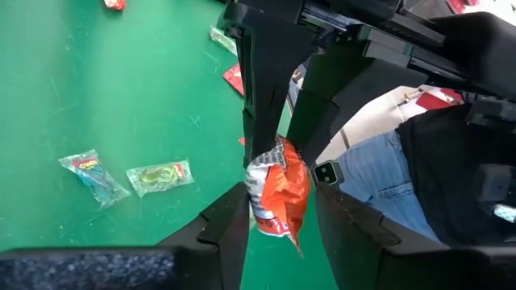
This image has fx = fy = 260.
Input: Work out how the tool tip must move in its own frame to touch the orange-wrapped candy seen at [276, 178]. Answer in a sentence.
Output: Move 0.4 centimeters to the left, 1.5 centimeters up and 1.7 centimeters back.
